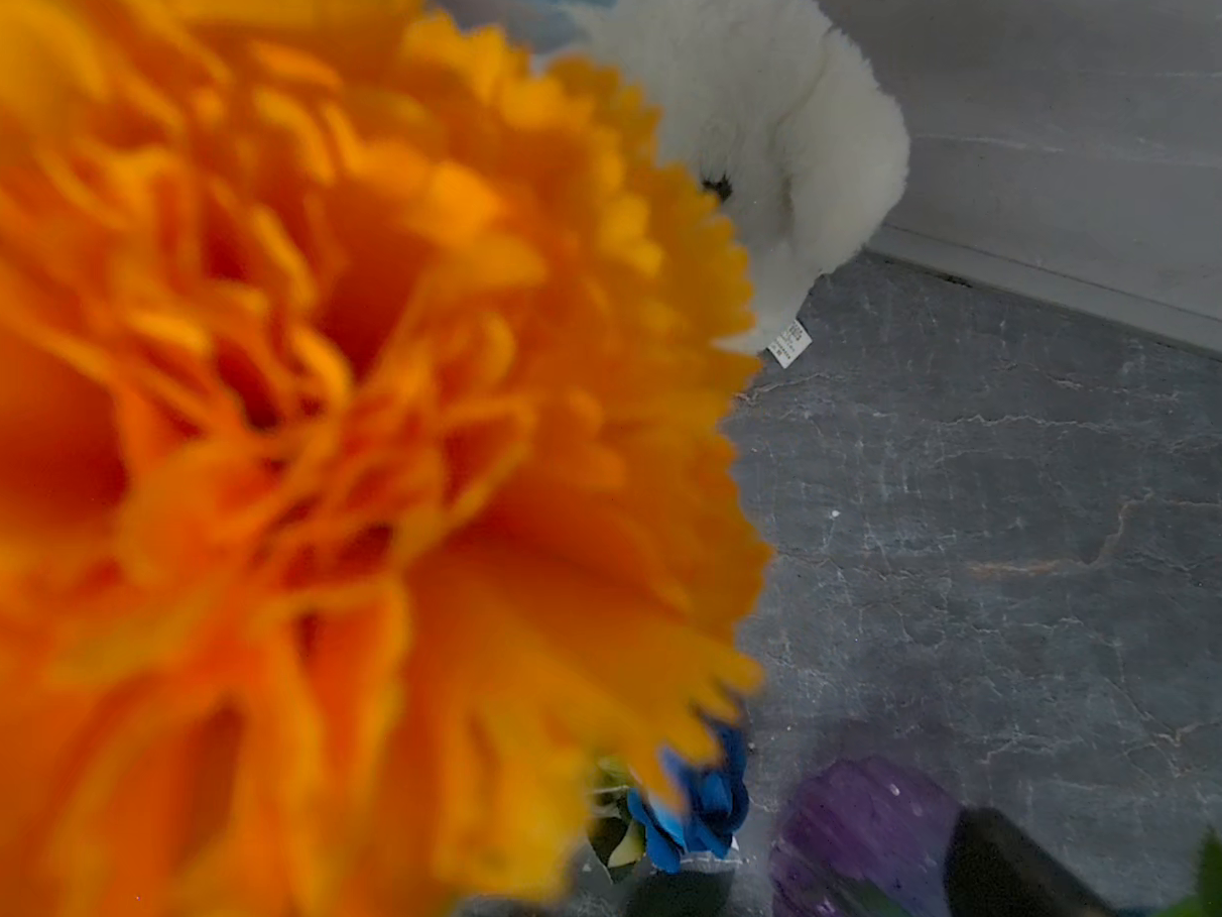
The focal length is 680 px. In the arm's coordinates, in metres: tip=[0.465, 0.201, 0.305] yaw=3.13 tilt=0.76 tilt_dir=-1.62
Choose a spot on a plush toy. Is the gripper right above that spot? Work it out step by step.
Plush toy: at (777, 114)
Where the gripper would land: (619, 714)
Gap right in the image: about 0.050 m
Gap up in the image: about 0.187 m
Image right, in the arm's axes = (cos(yaw), sin(yaw)) = (cos(3.13), sin(3.13)) = (-1.000, 0.012)
Image up, in the arm's axes = (-sin(yaw), cos(yaw)) = (-0.012, -1.000)
Move = gap right * image right + gap up * image up = 0.050 * (-1.000, 0.012) + 0.187 * (-0.012, -1.000) = (-0.052, -0.186) m
Target = tip + move = (0.465, 0.201) + (-0.052, -0.186) = (0.413, 0.015) m
Distance to move = sqrt((-0.052)^2 + (-0.186)^2) = 0.193 m
Lined up (within 0.02 m)? 0.193 >= 0.02, so no
